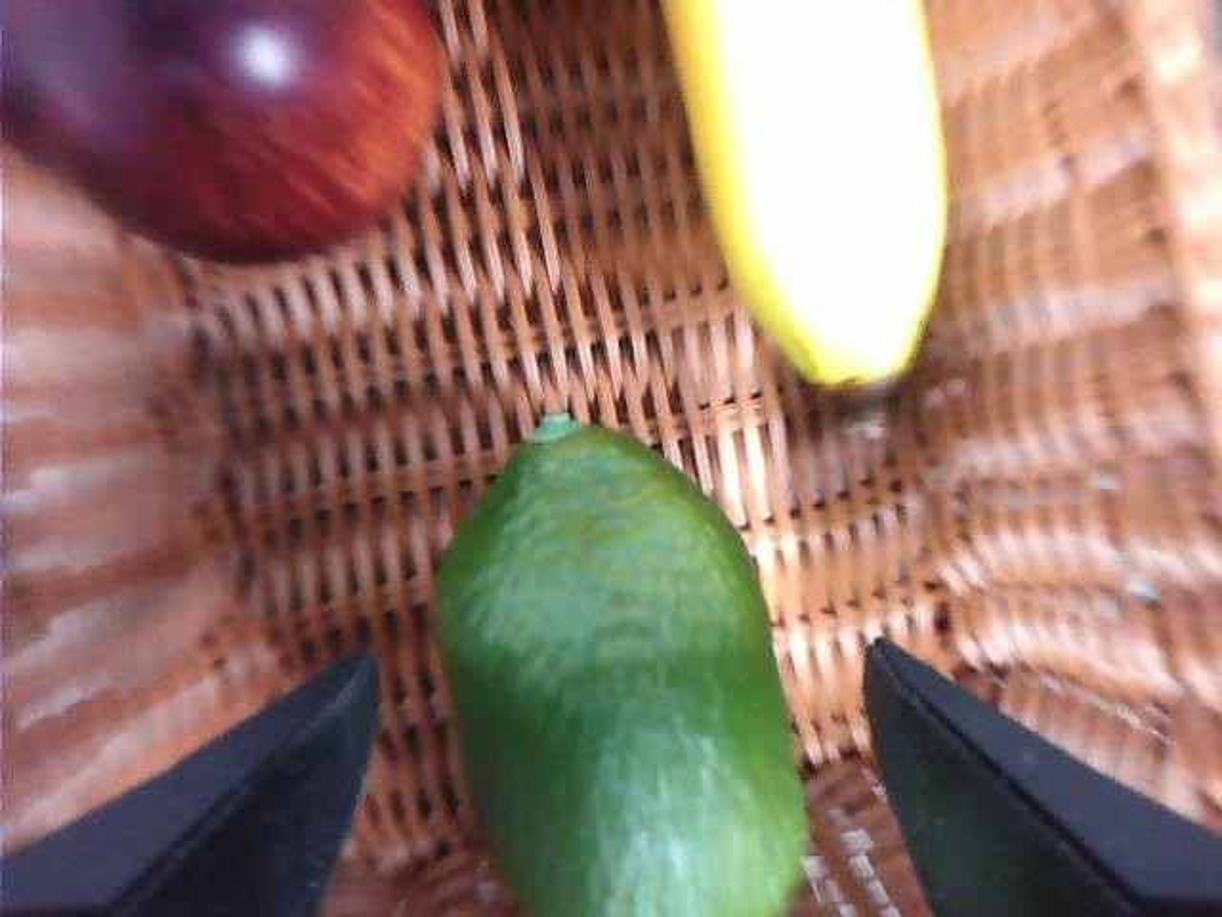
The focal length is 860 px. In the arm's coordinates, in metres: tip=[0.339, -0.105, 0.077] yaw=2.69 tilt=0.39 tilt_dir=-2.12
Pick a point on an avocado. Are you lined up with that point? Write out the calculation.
Avocado: at (621, 690)
Going straight down, the gripper lands at: (632, 668)
Gap right in the picture ≈ -0.001 m
Gap up in the picture ≈ -0.002 m
Picture right, in the arm's axes = (cos(yaw), sin(yaw)) = (cos(2.69), sin(2.69)) = (-0.900, 0.436)
Picture up, in the arm's axes = (-sin(yaw), cos(yaw)) = (-0.436, -0.900)
Move = gap right · picture right + gap up · picture up = -0.001 · (-0.900, 0.436) + (-0.002) · (-0.436, -0.900) = (0.002, 0.001) m
New position = tip + move = (0.339, -0.105) + (0.002, 0.001) = (0.341, -0.104) m
Length of the move = √(0.002² + 0.001²) = 0.002 m
Lined up (within 0.02 m)? 0.002 < 0.02, so yes
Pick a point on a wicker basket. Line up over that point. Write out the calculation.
Wicker basket: at (575, 287)
Going straight down, the gripper lands at: (632, 668)
Gap right in the picture ≈ -0.009 m
Gap up in the picture ≈ 0.066 m
Picture right, in the arm's axes = (cos(yaw), sin(yaw)) = (cos(2.69), sin(2.69)) = (-0.900, 0.436)
Picture up, in the arm's axes = (-sin(yaw), cos(yaw)) = (-0.436, -0.900)
Move = gap right · picture right + gap up · picture up = -0.009 · (-0.900, 0.436) + 0.066 · (-0.436, -0.900) = (-0.021, -0.063) m
New position = tip + move = (0.339, -0.105) + (-0.021, -0.063) = (0.318, -0.168) m
Length of the move = √((-0.021)² + (-0.063)²) = 0.066 m
Lined up to begin with (within 0.02 m)? 0.066 ≥ 0.02, so no
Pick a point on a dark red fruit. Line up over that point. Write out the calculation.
Dark red fruit: at (212, 115)
Going straight down, the gripper lands at: (632, 668)
Gap right in the picture ≈ -0.054 m
Gap up in the picture ≈ 0.074 m
Picture right, in the arm's axes = (cos(yaw), sin(yaw)) = (cos(2.69), sin(2.69)) = (-0.900, 0.436)
Picture up, in the arm's axes = (-sin(yaw), cos(yaw)) = (-0.436, -0.900)
Move = gap right · picture right + gap up · picture up = -0.054 · (-0.900, 0.436) + 0.074 · (-0.436, -0.900) = (0.016, -0.090) m
New position = tip + move = (0.339, -0.105) + (0.016, -0.090) = (0.355, -0.195) m
Length of the move = √(0.016² + (-0.090)²) = 0.091 m
Lined up to begin with (within 0.02 m)? 0.091 ≥ 0.02, so no
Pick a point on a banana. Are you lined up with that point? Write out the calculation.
Banana: at (812, 172)
Going straight down, the gripper lands at: (632, 668)
Gap right in the picture ≈ 0.030 m
Gap up in the picture ≈ 0.074 m
Picture right, in the arm's axes = (cos(yaw), sin(yaw)) = (cos(2.69), sin(2.69)) = (-0.900, 0.436)
Picture up, in the arm's axes = (-sin(yaw), cos(yaw)) = (-0.436, -0.900)
Move = gap right · picture right + gap up · picture up = 0.030 · (-0.900, 0.436) + 0.074 · (-0.436, -0.900) = (-0.059, -0.054) m
New position = tip + move = (0.339, -0.105) + (-0.059, -0.054) = (0.280, -0.159) m
Length of the move = √((-0.059)² + (-0.054)²) = 0.080 m
Lined up (within 0.02 m)? 0.080 ≥ 0.02, so no
